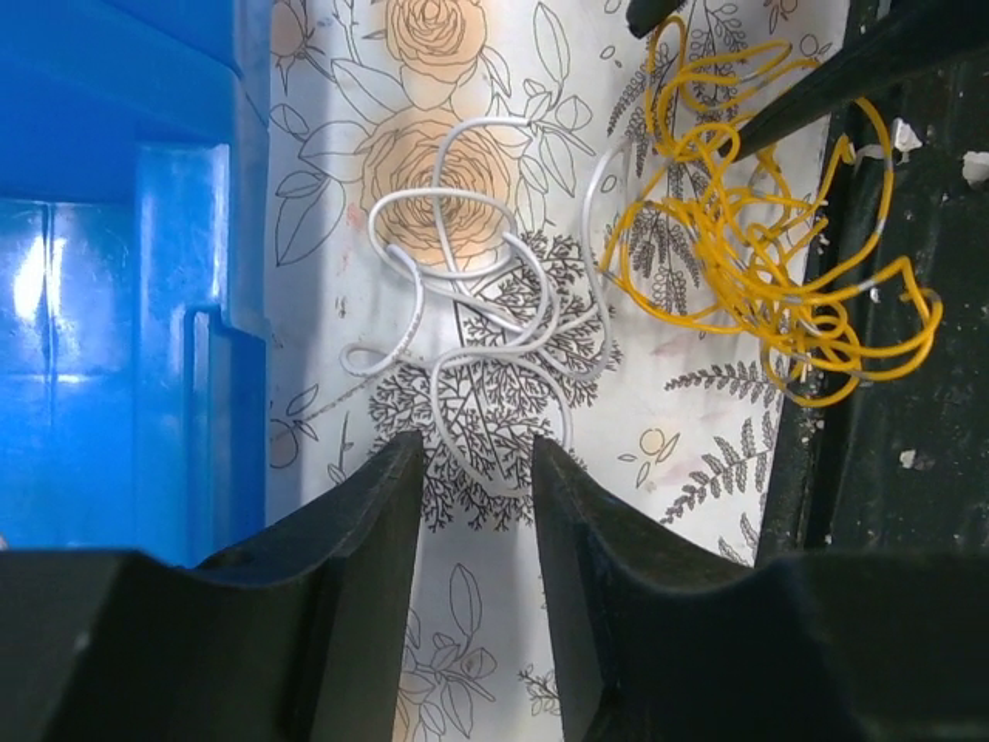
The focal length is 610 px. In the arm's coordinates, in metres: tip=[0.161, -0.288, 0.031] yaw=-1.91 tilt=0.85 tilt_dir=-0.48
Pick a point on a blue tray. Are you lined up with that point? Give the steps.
Blue tray: at (135, 99)
Where the gripper would land if it went straight down: (469, 442)
Error right in the image ~ -0.055 m
Error up in the image ~ 0.058 m
Image right, in the arm's axes = (cos(yaw), sin(yaw)) = (cos(-1.91), sin(-1.91)) = (-0.333, -0.943)
Image up, in the arm's axes = (-sin(yaw), cos(yaw)) = (0.943, -0.333)
Move = error right * image right + error up * image up = -0.055 * (-0.333, -0.943) + 0.058 * (0.943, -0.333) = (0.073, 0.033) m
Goal = tip + move = (0.161, -0.288) + (0.073, 0.033) = (0.234, -0.255) m
Length of the move = sqrt(0.073**2 + 0.033**2) = 0.080 m
Lined up (within 0.02 m)? 0.080 >= 0.02, so no
